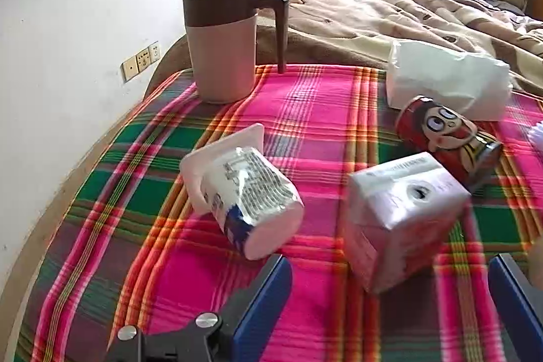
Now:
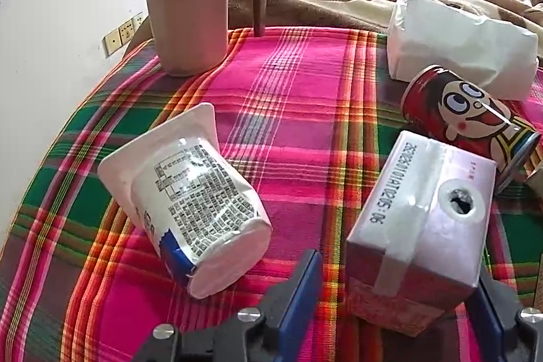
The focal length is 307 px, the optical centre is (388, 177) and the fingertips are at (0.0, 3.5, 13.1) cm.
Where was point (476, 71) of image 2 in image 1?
[456, 98]
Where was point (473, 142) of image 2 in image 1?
[448, 151]
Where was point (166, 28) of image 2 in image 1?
[205, 64]
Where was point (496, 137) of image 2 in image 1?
[464, 147]
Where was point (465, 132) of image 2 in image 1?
[441, 145]
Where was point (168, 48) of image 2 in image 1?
[207, 80]
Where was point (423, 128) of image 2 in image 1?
[412, 144]
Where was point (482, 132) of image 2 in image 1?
[454, 144]
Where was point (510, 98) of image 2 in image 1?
[488, 120]
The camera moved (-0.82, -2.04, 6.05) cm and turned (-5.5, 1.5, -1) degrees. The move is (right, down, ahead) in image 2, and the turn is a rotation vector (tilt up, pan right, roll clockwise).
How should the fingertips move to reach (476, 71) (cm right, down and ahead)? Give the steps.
Same point in image 1: (456, 98)
Lens distortion: too large to triangulate
Depth by eye: about 23.3 cm
Right of the camera: about 7.1 cm
Down from the camera: about -8.6 cm
Offset = (right, down, depth) - fingertips = (7.1, -8.6, 23.3) - (0.0, 3.5, 13.1) = (7.1, -12.1, 10.2) cm
Would the fingertips close on that exact spot? no
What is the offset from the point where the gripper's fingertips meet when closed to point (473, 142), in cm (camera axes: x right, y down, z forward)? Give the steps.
Same point in image 1: (448, 151)
Lens distortion: small
Corrected for the turn = (448, 151) rotated by (5.5, -1.5, 1) degrees = (441, 122)
Disparity in x = 441 - 473 = -32 px
Pixels from centre = 441 - 388 = 53 px
Depth = (focal length * move right - pixels from centre * move ahead) / disparity = (307 * (-0.82) - 53 * 6.05) / (-32) = (-251.74 - 320.65) / (-32) = -572.39 / (-32) = 17.9 cm
Right of the camera: about 5.1 cm
Down from the camera: about -2.1 cm
Offset = (right, down, depth) - fingertips = (5.1, -2.1, 17.9) - (0.0, 3.5, 13.1) = (5.1, -5.6, 4.8) cm
Would the fingertips close on that exact spot? no
